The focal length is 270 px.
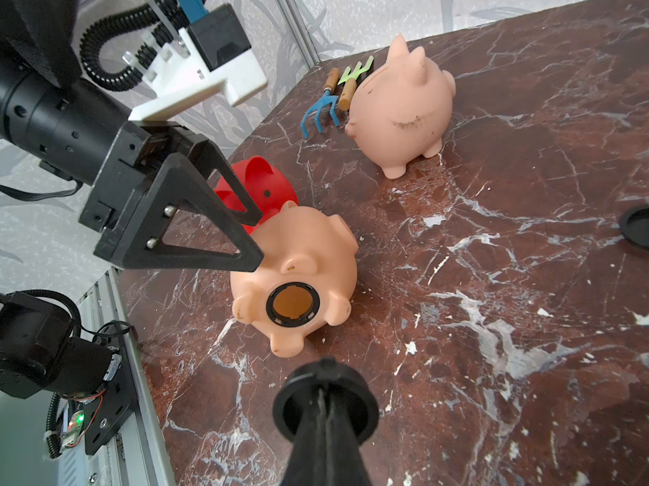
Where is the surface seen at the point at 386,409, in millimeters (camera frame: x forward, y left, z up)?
(207, -47, -118)

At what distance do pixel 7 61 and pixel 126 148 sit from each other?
0.264ft

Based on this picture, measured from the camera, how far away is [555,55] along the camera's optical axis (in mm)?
334

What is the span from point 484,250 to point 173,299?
43.1 cm

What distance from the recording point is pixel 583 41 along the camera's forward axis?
0.32 meters

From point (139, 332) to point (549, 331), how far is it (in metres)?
0.51

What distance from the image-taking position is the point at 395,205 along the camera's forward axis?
321 mm

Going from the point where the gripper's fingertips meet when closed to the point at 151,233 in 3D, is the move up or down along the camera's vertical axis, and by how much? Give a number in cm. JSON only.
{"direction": "up", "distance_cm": 5.7}

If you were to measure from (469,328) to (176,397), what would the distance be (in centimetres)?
31.8

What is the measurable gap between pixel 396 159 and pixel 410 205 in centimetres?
5.4

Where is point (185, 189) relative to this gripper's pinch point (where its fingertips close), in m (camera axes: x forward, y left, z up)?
(0.057, 0.077, 0.079)

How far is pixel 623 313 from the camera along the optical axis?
0.18 meters

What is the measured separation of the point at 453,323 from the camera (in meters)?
0.22

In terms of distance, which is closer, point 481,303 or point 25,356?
point 481,303

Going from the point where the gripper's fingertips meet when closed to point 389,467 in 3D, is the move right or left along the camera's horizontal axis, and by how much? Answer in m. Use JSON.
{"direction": "right", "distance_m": 0.045}

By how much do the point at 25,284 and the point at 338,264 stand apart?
698 millimetres

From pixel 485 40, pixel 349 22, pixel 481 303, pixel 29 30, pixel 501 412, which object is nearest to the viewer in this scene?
pixel 29 30

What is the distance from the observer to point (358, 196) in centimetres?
36.0

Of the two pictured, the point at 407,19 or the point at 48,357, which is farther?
the point at 407,19

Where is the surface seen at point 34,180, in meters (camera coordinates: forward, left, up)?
(0.513, 0.549, 0.111)

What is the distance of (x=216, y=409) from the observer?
279 millimetres

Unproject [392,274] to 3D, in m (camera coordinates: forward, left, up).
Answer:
(0.271, -0.067, -0.029)

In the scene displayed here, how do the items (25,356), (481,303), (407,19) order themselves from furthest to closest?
(407,19) → (25,356) → (481,303)

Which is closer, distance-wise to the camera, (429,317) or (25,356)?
(429,317)

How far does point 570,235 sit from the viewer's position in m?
0.22

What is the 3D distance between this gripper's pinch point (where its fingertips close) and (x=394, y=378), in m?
0.14

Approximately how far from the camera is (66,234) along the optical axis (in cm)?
56.5
